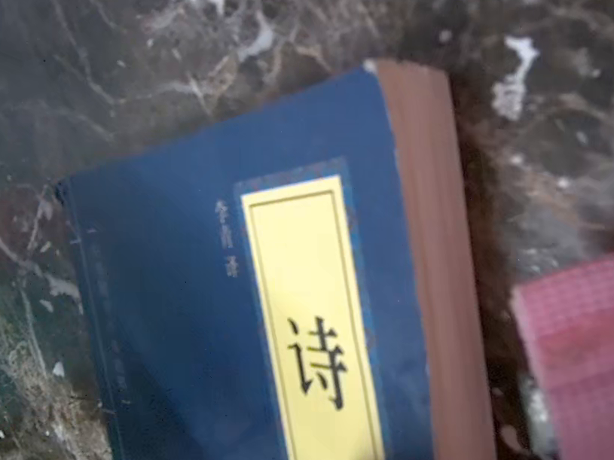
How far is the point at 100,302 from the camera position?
15.9 centimetres

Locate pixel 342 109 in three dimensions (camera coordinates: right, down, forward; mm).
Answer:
(6, -18, 84)

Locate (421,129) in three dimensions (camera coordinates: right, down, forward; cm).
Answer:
(1.9, -1.5, 8.0)

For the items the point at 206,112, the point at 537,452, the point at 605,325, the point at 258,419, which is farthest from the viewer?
the point at 206,112

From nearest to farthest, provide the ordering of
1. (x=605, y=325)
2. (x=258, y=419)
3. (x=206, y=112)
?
1. (x=605, y=325)
2. (x=258, y=419)
3. (x=206, y=112)

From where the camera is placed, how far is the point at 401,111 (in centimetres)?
7.9

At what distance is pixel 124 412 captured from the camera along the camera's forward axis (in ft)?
0.518

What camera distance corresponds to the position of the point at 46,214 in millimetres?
199

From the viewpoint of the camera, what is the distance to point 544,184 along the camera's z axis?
7.7cm

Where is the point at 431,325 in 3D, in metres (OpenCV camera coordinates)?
(0.020, 0.014, 0.079)

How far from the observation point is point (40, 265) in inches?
8.19

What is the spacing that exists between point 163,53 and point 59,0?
52 millimetres

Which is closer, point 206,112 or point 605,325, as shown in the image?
point 605,325

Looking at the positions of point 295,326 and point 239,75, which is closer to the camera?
point 295,326

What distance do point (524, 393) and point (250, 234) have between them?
0.060m

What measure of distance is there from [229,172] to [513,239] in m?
0.059

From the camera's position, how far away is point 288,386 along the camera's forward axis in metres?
0.105

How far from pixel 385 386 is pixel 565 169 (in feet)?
0.148

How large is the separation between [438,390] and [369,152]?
0.123 feet

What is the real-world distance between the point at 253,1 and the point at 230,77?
0.68 inches

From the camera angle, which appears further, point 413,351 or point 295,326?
point 295,326

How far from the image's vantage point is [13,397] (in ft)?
0.810

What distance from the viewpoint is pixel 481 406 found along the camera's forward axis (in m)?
0.086
